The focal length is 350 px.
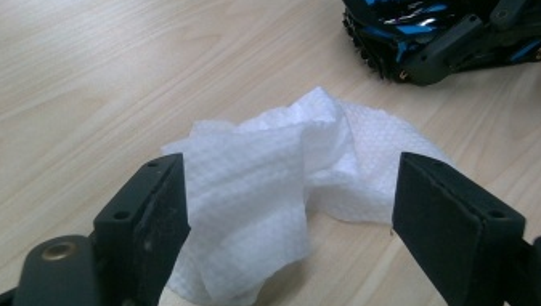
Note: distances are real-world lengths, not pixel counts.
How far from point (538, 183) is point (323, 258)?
0.11m

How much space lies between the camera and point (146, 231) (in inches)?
2.75

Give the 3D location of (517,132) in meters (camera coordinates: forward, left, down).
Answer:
(0.186, -0.129, -0.011)

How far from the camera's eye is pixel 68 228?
0.14m

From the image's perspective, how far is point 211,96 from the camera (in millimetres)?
187

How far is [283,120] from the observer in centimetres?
15.1

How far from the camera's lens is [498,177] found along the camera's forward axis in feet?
0.56

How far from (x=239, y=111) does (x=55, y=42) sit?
0.414 feet

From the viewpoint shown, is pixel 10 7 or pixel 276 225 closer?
pixel 276 225

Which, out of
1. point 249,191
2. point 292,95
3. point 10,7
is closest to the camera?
point 249,191

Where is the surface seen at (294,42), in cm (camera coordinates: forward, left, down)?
(21.7, -1.5, -6.9)

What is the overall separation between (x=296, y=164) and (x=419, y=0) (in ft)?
0.43

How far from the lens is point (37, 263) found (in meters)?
0.06

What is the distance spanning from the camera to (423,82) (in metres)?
0.19

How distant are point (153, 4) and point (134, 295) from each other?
21.6cm

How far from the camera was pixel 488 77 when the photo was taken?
0.21 m

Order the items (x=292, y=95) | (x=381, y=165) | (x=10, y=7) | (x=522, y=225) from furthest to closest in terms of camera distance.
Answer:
(x=10, y=7)
(x=292, y=95)
(x=381, y=165)
(x=522, y=225)

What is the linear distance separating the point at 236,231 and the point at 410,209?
58 millimetres

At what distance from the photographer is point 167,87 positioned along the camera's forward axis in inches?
7.47

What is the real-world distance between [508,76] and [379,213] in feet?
0.44

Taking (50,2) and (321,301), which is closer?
(321,301)

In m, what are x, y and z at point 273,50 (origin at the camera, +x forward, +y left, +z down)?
(0.212, -0.002, -0.062)

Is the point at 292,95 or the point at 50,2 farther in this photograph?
the point at 50,2
